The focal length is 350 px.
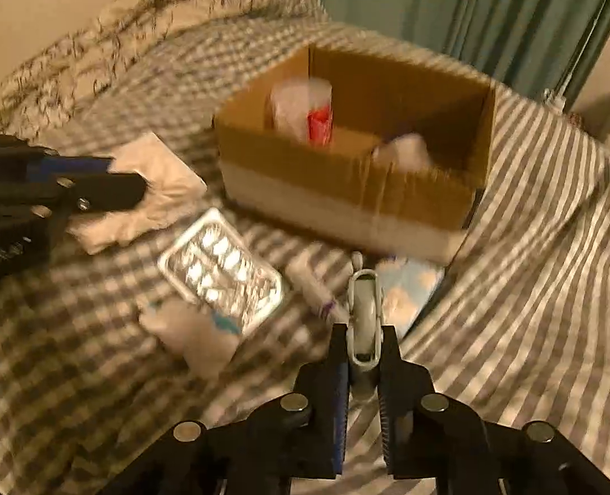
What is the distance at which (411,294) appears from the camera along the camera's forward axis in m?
0.251

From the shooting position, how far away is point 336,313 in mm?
236

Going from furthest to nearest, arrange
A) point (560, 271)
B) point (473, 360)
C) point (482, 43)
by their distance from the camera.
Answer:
point (482, 43)
point (560, 271)
point (473, 360)

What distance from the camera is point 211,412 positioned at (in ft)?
0.663

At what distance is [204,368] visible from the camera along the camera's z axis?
9.40 inches

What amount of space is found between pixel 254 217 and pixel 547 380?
0.288m

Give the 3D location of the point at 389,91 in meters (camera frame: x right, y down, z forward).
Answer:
(0.092, -0.179, 0.359)

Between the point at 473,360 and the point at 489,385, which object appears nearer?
the point at 489,385

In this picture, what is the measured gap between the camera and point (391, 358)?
0.091 metres

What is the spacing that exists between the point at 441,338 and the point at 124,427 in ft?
0.781

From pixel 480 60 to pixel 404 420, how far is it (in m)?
2.403

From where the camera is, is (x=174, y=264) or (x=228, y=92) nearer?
(x=174, y=264)

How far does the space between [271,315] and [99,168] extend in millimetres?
174

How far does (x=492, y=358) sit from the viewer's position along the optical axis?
0.725 ft

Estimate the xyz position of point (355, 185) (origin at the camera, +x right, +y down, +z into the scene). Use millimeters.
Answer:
(36, -44, 243)

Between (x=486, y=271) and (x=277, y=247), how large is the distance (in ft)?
0.599

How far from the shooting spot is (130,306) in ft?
0.775

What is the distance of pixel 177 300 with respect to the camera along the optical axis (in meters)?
0.262

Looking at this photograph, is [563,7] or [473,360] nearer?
[473,360]

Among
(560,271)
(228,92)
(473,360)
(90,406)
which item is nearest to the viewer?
(90,406)

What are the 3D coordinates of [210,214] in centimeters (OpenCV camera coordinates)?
(-8.1, -2.8, 28.7)

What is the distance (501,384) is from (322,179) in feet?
0.660

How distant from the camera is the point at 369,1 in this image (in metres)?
1.128
